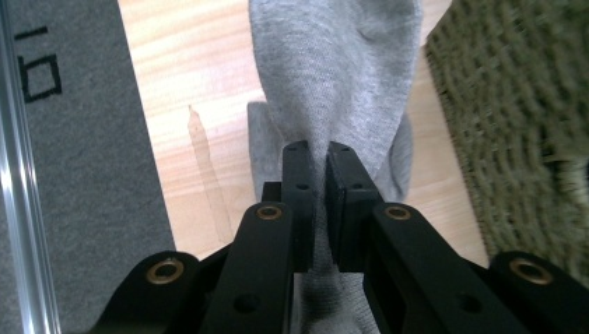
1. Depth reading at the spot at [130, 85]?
0.860 m
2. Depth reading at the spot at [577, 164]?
0.110 m
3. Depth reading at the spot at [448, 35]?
0.163 m
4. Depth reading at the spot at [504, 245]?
0.161 m
